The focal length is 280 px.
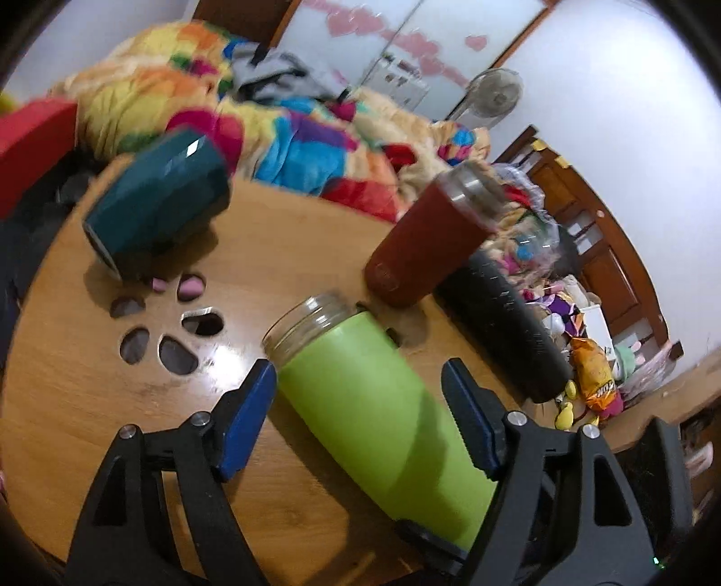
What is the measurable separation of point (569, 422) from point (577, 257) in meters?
0.682

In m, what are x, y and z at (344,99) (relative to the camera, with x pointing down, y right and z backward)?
(-0.498, -0.044, -0.594)

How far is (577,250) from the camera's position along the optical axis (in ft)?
2.970

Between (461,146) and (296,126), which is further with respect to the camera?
(461,146)

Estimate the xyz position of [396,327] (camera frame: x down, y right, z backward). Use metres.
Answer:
(0.030, 0.030, -0.230)

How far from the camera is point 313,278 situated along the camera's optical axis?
0.215 m

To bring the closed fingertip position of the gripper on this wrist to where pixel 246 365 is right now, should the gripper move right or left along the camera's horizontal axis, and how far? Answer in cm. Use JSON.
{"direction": "left", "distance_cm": 6.8}

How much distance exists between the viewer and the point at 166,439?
61 mm

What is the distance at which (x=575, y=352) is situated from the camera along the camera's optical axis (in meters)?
0.659

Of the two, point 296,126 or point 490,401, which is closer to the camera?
point 490,401

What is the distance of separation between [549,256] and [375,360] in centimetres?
26.8

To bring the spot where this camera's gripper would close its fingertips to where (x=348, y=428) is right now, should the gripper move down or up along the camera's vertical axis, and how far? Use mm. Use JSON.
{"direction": "down", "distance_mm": 29}

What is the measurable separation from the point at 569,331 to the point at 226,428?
1025 mm

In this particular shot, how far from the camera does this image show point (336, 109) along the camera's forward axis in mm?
590

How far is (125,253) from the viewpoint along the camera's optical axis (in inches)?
4.27

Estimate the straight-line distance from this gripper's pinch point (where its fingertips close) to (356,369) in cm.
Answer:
0.5

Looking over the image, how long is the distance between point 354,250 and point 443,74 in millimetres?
2222

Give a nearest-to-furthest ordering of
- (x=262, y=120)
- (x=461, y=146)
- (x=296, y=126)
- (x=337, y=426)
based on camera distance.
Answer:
(x=337, y=426) → (x=262, y=120) → (x=296, y=126) → (x=461, y=146)

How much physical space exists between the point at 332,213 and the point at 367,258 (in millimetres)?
61

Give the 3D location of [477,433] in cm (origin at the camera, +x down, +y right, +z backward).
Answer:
(4.6, 3.7, -7.5)

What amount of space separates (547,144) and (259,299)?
175.2cm

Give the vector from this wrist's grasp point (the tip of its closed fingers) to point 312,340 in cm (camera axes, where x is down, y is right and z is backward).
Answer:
(-1.1, -2.3, -0.2)

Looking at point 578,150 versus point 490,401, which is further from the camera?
point 578,150

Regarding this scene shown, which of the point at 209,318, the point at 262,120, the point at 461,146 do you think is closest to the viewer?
the point at 209,318

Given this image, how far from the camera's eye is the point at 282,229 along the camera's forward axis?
228 millimetres

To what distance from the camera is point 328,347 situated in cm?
13.0

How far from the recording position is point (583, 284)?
0.982 meters
